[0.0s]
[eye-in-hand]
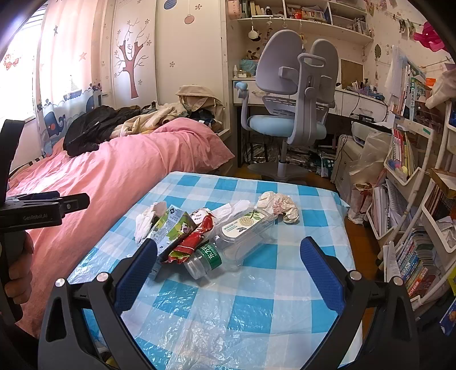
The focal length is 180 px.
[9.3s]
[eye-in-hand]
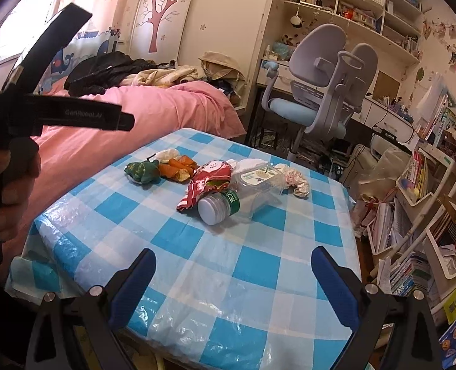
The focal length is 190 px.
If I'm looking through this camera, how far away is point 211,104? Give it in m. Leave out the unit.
0.775
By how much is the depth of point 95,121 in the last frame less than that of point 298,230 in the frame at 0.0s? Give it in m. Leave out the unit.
0.216
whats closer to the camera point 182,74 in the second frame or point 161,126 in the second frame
point 161,126 in the second frame
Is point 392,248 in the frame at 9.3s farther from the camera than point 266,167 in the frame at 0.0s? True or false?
false
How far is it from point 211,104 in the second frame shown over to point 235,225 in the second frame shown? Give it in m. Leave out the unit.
0.647
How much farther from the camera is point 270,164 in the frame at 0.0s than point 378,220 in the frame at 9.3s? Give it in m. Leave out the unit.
0.436
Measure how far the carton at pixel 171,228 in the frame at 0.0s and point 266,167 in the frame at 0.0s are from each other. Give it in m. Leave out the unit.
0.960
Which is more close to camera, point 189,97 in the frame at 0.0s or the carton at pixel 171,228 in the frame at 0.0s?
carton at pixel 171,228 in the frame at 0.0s
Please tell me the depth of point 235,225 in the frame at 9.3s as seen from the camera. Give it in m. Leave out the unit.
0.281
